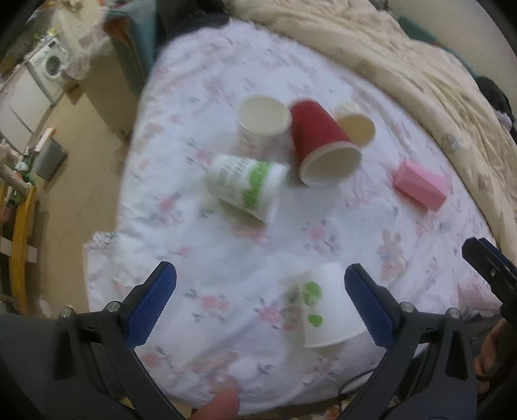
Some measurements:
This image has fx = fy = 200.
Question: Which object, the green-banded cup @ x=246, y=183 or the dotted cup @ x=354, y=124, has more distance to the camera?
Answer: dotted cup

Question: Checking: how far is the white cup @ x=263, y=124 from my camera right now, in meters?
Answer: 0.225

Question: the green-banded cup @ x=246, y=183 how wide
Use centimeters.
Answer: 5.8

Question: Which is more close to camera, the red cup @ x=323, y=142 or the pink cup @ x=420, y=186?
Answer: red cup

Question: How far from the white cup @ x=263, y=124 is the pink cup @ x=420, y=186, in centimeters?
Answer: 26.9

